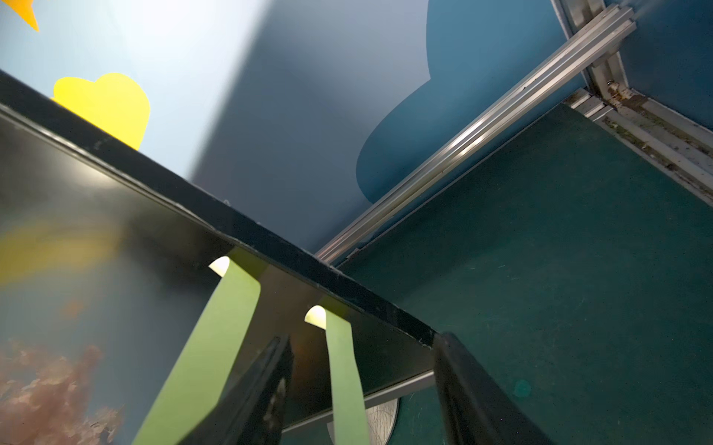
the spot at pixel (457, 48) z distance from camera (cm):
36.1
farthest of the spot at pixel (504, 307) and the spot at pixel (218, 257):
spot at pixel (504, 307)
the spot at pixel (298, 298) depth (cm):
13.2
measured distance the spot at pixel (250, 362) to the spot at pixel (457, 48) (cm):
42.9
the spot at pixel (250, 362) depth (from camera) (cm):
17.6
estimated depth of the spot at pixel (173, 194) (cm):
10.0
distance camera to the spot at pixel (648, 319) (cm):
24.4
